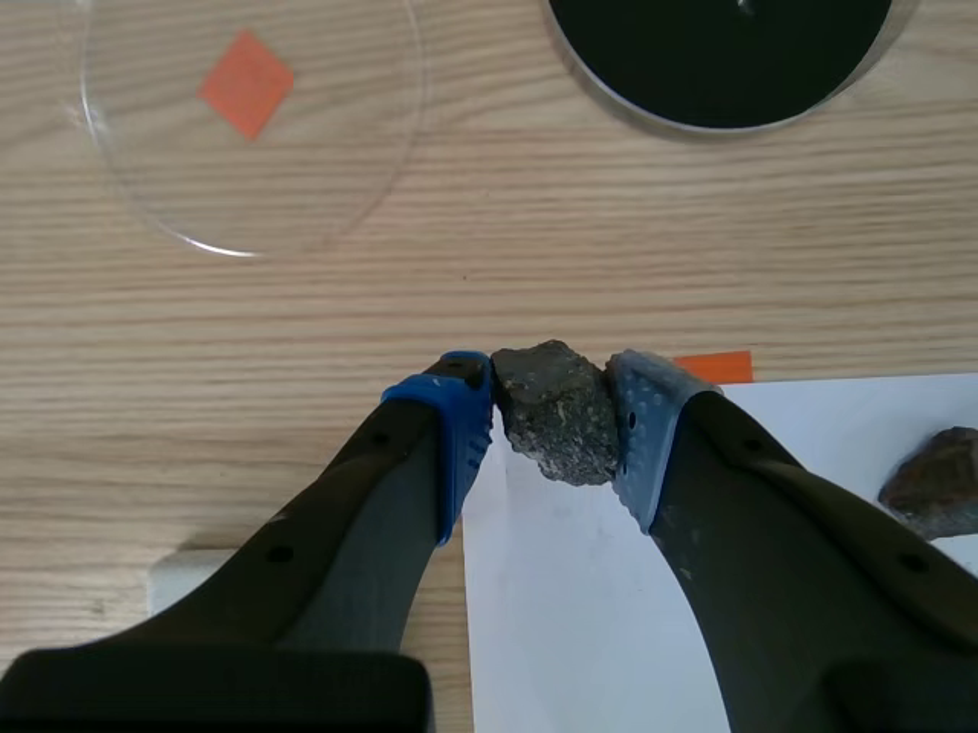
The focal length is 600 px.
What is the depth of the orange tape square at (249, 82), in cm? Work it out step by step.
Physical size ~ 2.1 cm
Edge pixels: (224, 117), (271, 53)
Size in pixels = sqrt((271 - 224)**2 + (117 - 53)**2) = 79 px
Distance = focal length * physical size / size in pixels = 600 * 2.1 / 79 = 15.9 cm
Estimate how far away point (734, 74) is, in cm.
14.4
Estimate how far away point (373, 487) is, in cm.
8.9
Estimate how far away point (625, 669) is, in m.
0.168
